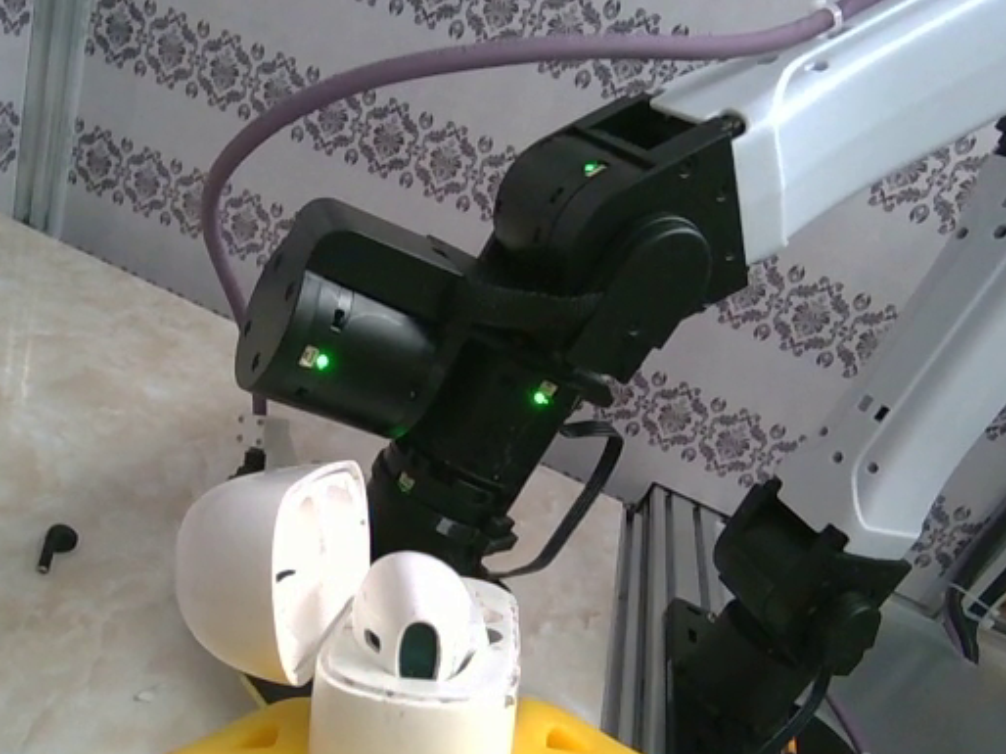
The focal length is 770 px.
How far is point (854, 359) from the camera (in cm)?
67.6
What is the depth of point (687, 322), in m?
0.705
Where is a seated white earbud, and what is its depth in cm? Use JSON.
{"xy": [415, 612], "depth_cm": 7.2}
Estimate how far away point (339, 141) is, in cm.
74.2
